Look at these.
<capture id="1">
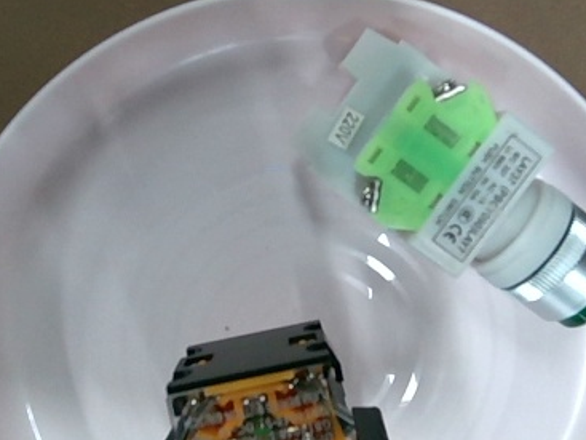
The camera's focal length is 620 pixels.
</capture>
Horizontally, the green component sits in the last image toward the right.
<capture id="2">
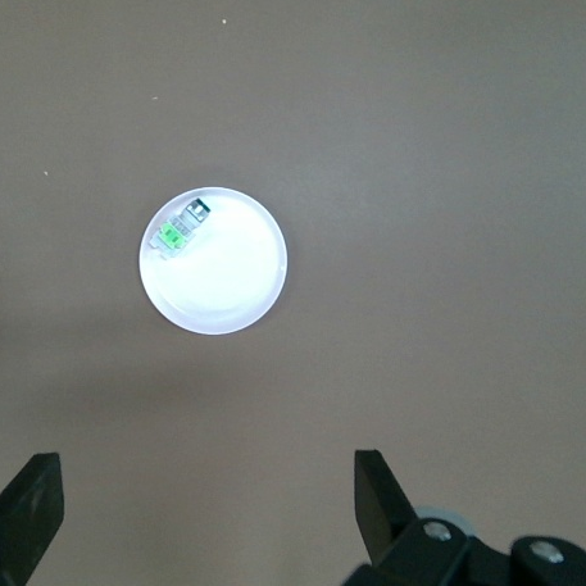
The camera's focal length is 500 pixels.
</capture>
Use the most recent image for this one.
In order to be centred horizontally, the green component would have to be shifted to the right.
